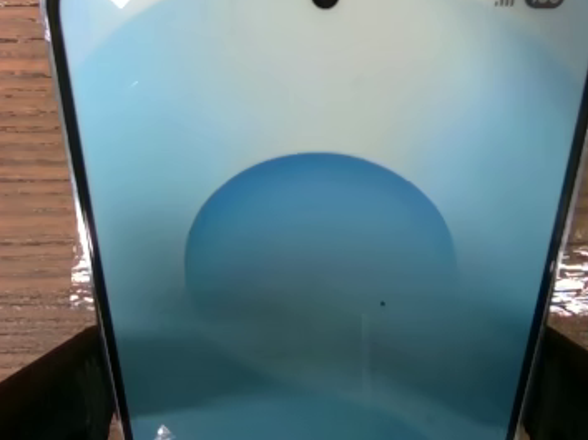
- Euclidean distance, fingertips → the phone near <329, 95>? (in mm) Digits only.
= 50
